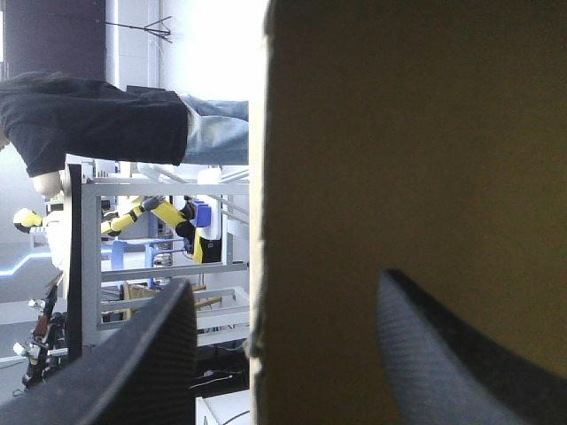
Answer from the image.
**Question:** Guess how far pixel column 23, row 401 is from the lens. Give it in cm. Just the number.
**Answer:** 6.5

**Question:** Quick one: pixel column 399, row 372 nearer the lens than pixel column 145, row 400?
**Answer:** No

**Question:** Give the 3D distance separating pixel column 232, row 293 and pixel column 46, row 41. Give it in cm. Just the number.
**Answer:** 243.4

